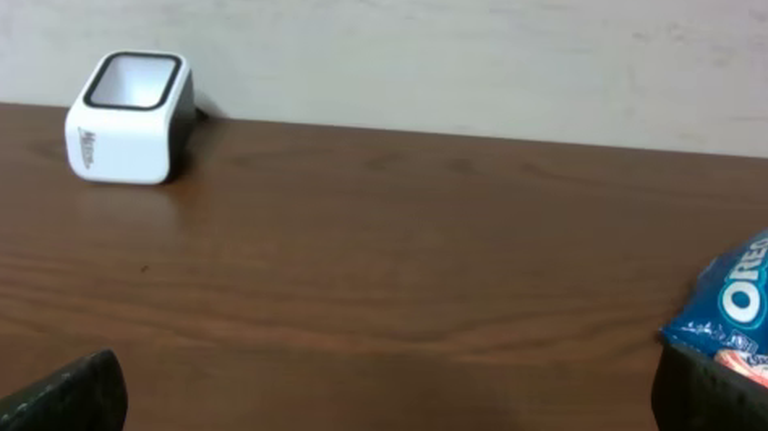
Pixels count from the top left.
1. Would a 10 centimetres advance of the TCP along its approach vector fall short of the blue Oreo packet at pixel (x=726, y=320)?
yes
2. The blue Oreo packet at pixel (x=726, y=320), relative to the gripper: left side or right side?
Right, I think.
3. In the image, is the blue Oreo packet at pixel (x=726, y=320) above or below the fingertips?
In the image, the blue Oreo packet at pixel (x=726, y=320) is above the fingertips.
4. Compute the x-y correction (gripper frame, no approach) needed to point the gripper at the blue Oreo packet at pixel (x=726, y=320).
It's 22.0 centimetres right and 13.4 centimetres down in the gripper's frame.
